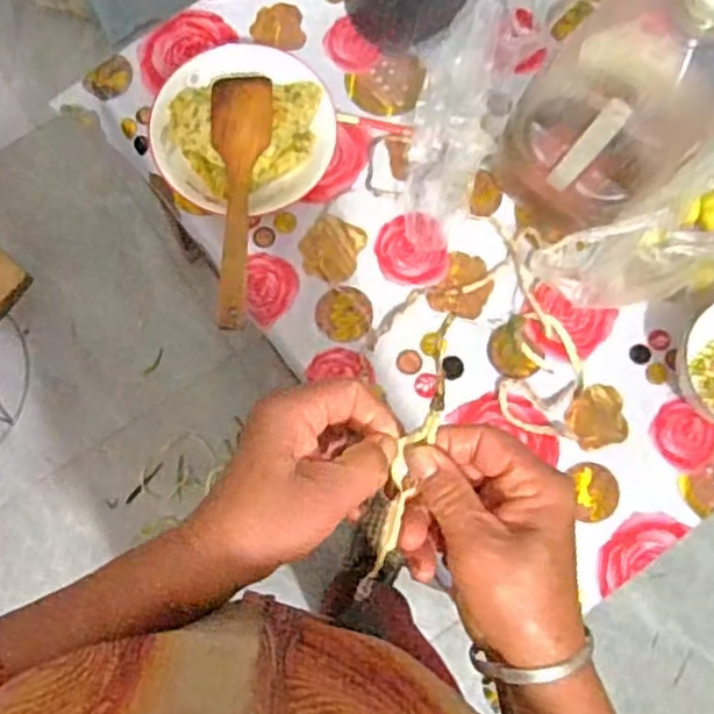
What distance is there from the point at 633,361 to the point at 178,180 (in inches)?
20.43

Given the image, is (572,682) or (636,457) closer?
(572,682)

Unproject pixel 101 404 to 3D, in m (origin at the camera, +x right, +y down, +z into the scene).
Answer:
(-0.453, 0.083, 1.271)

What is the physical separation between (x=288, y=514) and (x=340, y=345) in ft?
1.567

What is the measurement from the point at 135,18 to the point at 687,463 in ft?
3.781

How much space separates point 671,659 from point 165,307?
101.5 centimetres

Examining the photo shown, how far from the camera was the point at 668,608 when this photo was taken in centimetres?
128.7

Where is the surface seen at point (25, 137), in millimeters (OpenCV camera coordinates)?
(-643, -424, 1371)

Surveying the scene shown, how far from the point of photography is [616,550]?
30.64 inches

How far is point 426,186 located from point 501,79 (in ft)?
0.485

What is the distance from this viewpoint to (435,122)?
32.02 inches

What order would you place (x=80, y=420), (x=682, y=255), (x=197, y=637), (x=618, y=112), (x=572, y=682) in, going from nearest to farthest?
1. (x=197, y=637)
2. (x=572, y=682)
3. (x=618, y=112)
4. (x=682, y=255)
5. (x=80, y=420)

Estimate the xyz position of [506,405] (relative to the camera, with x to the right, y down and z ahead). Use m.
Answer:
(0.150, 0.050, 0.799)

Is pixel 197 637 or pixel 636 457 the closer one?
pixel 197 637

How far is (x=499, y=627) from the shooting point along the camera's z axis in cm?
33.6

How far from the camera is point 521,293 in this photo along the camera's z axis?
2.727 feet

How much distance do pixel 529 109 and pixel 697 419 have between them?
360 millimetres

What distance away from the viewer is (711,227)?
2.802 ft

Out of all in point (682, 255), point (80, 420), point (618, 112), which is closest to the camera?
point (618, 112)

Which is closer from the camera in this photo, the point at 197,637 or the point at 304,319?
the point at 197,637

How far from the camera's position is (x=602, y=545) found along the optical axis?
781 mm

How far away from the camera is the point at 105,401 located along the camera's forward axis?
4.175ft

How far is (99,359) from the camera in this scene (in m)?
1.285
